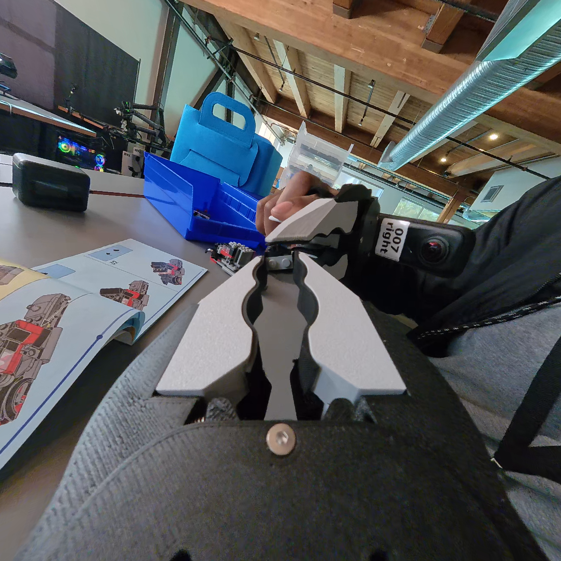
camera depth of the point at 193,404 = 0.060m
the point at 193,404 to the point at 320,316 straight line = 0.049m
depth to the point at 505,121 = 3.040m
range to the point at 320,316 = 0.087m
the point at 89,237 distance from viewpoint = 0.321m
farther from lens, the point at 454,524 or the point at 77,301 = the point at 77,301
